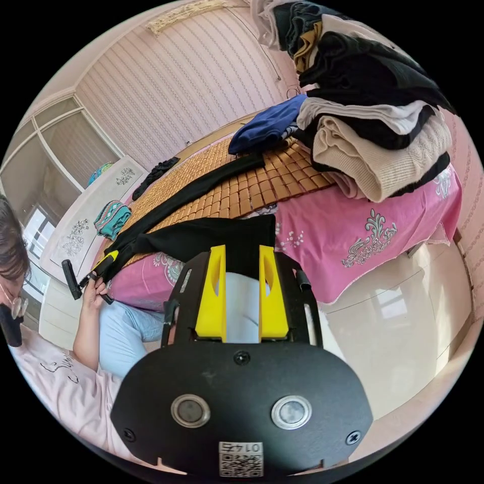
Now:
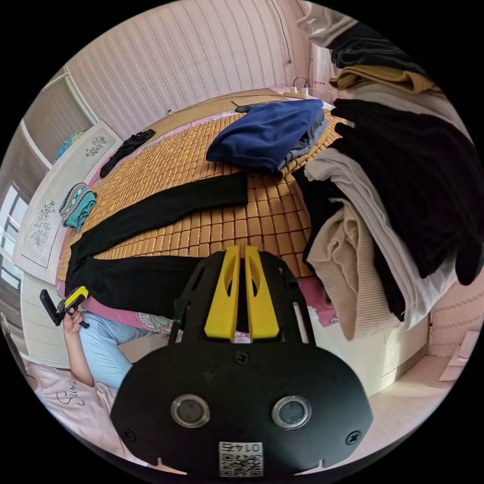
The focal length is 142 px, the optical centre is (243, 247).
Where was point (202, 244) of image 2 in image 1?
[232, 194]
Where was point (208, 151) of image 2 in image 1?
[229, 148]
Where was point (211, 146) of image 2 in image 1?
[231, 144]
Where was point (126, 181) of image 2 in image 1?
[159, 192]
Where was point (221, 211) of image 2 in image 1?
[245, 174]
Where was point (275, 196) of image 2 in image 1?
[285, 156]
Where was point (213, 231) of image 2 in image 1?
[240, 186]
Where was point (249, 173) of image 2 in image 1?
[263, 152]
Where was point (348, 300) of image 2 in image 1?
[357, 166]
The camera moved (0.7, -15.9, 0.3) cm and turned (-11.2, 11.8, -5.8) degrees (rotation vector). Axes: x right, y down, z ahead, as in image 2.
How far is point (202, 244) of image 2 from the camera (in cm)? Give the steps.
Same point in image 1: (232, 194)
Lens distortion: small
Without the rotation = (232, 194) rotated by (11.2, -11.8, 5.8) degrees = (207, 154)
Parallax in y = 154 - 244 = -90 px
Pixels from centre = 154 - 247 = -93 px
Depth = (focal length × move down - pixels from centre × move ahead) / parallax = (142 × (-15.9) - (-93) × 0.3) / (-90) = (-2257.8 - (-27.9)) / (-90) = -2229.9 / (-90) = 24.8 cm
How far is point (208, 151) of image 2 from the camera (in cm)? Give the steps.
Same point in image 1: (229, 148)
Lens distortion: too large to triangulate
Depth ≈ 30.2 cm
